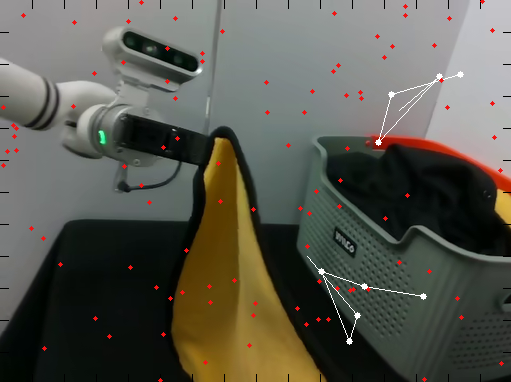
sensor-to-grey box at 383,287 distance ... 58.4cm
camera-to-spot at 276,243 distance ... 81.8cm
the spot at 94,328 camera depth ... 55.6cm
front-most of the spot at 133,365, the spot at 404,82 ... the spot at 133,365
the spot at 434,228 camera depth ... 56.8cm
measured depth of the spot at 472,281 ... 49.2cm
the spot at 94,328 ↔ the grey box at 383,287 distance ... 34.0cm
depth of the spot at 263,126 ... 78.8cm
